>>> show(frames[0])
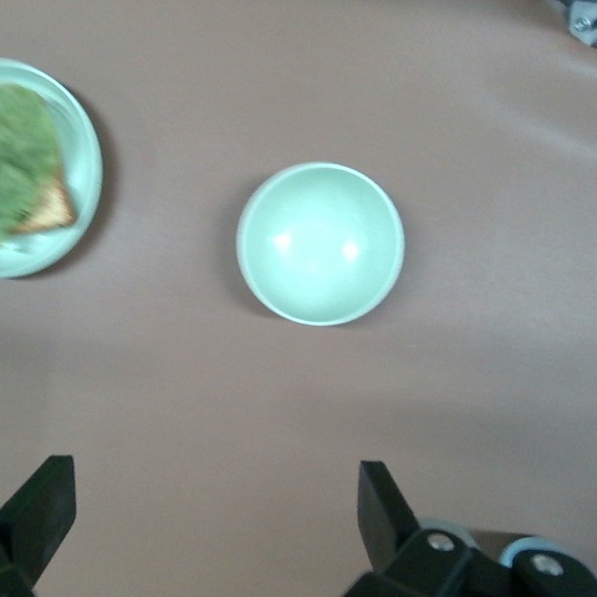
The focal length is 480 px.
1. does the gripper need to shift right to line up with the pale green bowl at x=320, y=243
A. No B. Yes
B
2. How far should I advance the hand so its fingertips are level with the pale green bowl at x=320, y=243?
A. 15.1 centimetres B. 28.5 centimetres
B
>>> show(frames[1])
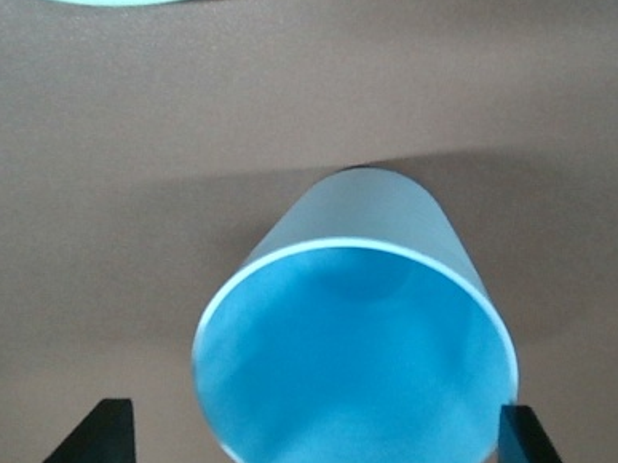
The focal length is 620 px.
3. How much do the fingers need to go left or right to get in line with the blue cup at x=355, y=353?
right: 1.0 centimetres
